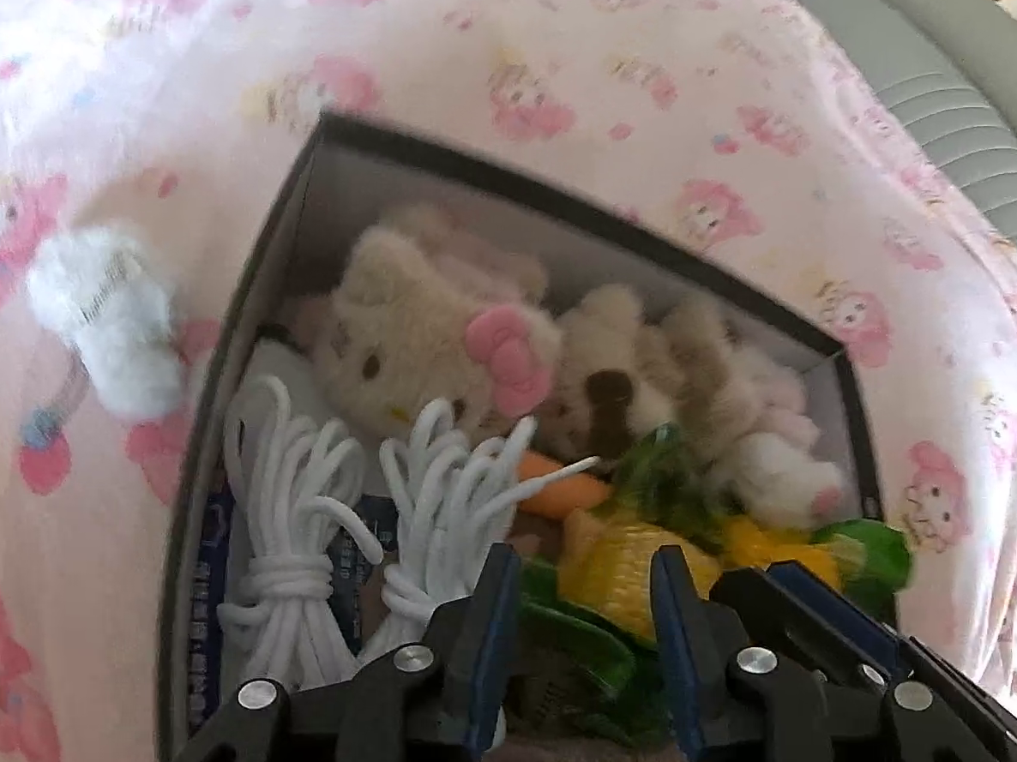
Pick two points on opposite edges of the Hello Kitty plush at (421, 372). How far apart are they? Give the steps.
Physical span ≈ 5.1 cm
Edges: (386, 437), (467, 292)
Apparent span = √((467 − 386)² + (437 − 292)²) = 166 px
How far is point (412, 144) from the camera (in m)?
0.162
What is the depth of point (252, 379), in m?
0.149
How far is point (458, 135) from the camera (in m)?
0.299
